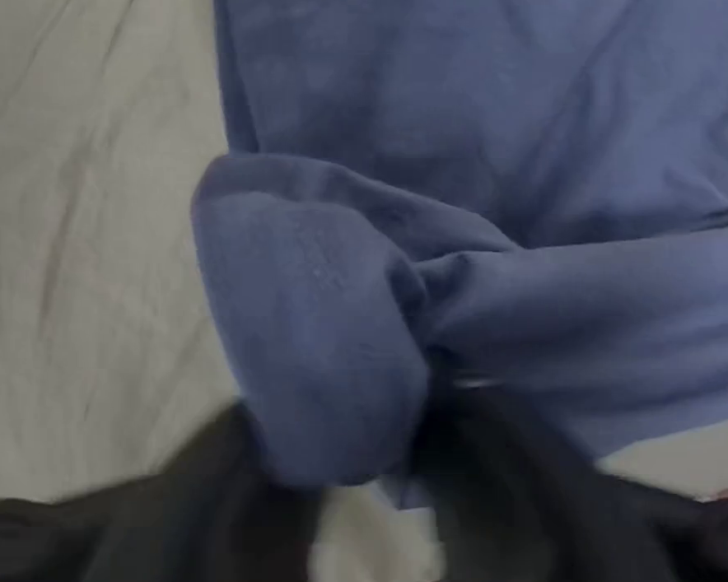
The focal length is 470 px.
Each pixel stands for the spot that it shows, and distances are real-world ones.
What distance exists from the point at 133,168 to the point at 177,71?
0.039 m

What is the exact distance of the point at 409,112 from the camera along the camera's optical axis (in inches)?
6.61

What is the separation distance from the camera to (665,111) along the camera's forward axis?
0.587 ft

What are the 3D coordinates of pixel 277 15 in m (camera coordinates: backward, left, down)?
(-0.154, 0.035, -0.103)

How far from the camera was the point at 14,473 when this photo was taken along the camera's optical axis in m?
0.134

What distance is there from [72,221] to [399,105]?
127 mm

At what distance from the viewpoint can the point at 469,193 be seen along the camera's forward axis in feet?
0.563

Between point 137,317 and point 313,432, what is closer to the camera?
point 313,432

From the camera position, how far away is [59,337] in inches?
5.48

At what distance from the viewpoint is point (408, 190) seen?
0.168m

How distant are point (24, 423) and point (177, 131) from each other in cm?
11.9

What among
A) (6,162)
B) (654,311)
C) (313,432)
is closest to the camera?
(313,432)

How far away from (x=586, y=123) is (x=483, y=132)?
1.96 inches

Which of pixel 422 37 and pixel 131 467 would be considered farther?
pixel 422 37

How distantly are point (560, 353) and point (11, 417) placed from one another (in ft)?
0.658

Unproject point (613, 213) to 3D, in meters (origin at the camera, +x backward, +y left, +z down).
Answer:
(-0.176, -0.104, -0.027)

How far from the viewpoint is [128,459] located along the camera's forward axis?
0.141 m

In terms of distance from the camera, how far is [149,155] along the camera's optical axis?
0.473 ft

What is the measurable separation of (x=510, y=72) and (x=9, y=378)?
22.7 centimetres

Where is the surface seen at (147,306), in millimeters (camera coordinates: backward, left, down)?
(-144, 69, 8)

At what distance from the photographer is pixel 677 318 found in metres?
0.170

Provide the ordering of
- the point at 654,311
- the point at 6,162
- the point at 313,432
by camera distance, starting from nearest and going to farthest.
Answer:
the point at 313,432 → the point at 6,162 → the point at 654,311
